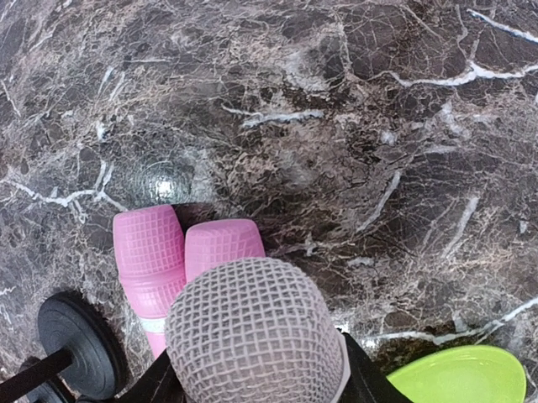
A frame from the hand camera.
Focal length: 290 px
The side of the gripper that the glittery microphone near (148, 234) is on is the left.
In the gripper frame, the vertical correction needed to align with the lime-green plate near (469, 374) is 7.4 cm down.
Compared with the fingertips, the lime-green plate sits off to the side by 13.9 cm right.
Measured in the wrist cam image, the glittery microphone near (148, 234)'s vertical distance from the end effector's aim line is 1.1 cm up.
The estimated depth of the lime-green plate from the camera is 13.3 cm.
For the fingertips to be even with the glittery microphone near (148, 234), the arm must advance 5.8 cm.
